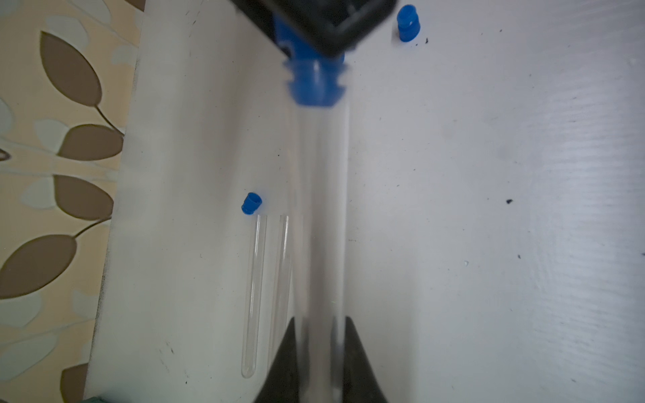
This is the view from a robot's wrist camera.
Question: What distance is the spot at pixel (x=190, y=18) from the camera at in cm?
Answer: 37.5 centimeters

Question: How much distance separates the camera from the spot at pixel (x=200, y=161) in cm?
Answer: 31.5 centimeters

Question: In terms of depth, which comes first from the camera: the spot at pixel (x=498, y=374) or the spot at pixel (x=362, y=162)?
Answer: The spot at pixel (x=498, y=374)

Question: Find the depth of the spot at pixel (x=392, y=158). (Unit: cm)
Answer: 18.0 centimeters

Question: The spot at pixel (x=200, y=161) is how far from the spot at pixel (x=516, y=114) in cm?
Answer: 34.1 centimeters

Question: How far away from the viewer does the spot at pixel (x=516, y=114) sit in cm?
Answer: 14.4 centimeters

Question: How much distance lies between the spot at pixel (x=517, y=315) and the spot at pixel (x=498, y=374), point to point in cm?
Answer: 3.5 centimeters

